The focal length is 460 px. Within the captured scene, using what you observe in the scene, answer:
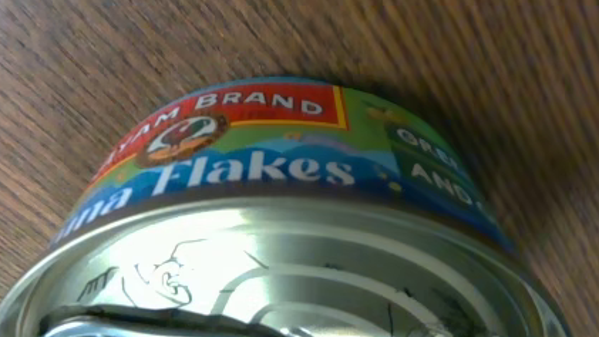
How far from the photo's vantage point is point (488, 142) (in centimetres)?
7.9

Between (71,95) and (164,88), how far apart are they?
0.051 ft

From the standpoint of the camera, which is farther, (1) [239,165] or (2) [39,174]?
(2) [39,174]

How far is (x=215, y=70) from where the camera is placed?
0.238 feet

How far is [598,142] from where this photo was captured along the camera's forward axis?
0.079 m

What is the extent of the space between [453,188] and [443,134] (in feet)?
0.054

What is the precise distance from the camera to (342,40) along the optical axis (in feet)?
0.230

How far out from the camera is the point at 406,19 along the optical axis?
6.8 cm

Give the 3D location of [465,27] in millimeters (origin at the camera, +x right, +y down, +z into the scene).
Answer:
(25, -21, 69)

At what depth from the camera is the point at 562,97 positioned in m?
0.074

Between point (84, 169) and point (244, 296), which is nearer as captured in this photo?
point (244, 296)

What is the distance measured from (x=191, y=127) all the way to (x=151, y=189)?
1.3 centimetres

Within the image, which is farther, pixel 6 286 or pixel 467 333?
pixel 6 286

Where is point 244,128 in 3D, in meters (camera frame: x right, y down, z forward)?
(-0.008, -0.006, 0.064)

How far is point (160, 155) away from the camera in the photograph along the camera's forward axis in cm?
6.4

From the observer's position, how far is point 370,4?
67 millimetres

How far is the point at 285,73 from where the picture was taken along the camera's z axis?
7.3cm

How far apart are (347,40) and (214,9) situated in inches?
0.80

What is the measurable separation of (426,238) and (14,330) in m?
0.056

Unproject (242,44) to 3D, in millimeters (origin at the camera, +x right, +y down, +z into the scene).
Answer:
(-9, -19, 70)

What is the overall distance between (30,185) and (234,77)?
0.044 metres
